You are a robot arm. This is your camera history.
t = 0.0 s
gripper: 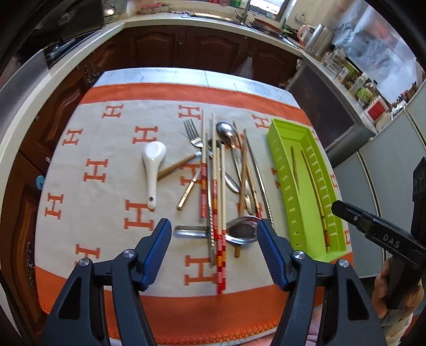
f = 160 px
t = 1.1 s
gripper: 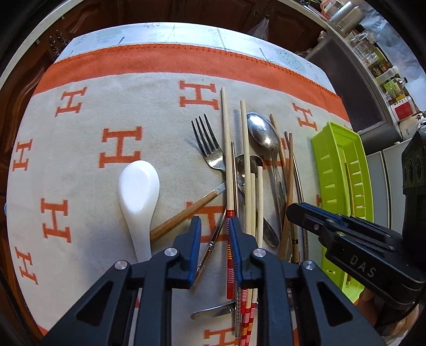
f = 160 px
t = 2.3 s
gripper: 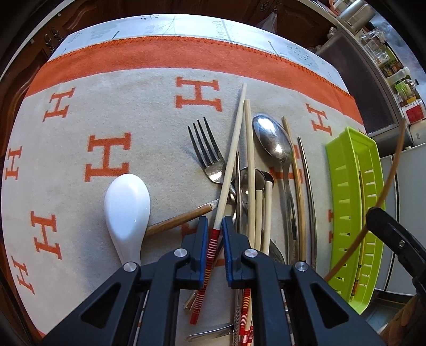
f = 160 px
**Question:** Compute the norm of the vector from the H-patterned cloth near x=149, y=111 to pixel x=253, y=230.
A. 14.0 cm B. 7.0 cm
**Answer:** A.

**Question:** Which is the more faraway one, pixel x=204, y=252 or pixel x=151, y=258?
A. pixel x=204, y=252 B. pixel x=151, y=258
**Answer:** B.

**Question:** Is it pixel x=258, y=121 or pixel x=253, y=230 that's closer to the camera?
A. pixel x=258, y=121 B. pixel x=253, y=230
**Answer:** B.

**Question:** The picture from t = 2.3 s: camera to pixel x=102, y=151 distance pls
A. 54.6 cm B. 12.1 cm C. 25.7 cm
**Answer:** B.

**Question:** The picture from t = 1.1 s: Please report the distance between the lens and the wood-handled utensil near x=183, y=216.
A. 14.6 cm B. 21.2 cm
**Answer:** A.

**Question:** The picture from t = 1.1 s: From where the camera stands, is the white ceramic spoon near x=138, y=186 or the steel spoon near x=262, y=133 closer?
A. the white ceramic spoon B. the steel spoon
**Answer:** A.

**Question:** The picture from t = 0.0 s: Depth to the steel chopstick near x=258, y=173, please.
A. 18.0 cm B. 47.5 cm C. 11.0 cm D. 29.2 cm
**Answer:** D.

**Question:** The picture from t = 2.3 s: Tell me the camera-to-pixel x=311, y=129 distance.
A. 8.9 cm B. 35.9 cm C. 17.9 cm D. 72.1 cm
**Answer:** C.

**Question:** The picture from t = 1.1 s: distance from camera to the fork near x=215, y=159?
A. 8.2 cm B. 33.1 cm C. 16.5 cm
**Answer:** C.

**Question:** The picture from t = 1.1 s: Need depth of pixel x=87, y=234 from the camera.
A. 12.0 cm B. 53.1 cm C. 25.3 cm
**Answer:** A.

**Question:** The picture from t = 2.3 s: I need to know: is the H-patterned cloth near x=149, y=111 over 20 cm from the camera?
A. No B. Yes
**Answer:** A.

